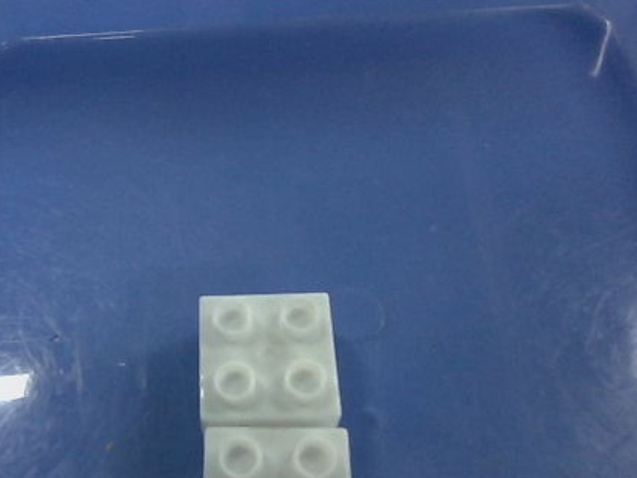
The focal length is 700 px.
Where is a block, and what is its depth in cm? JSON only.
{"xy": [267, 347], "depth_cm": 16.3}
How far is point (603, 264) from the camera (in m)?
0.197
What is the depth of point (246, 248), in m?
0.201
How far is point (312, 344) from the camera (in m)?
0.163
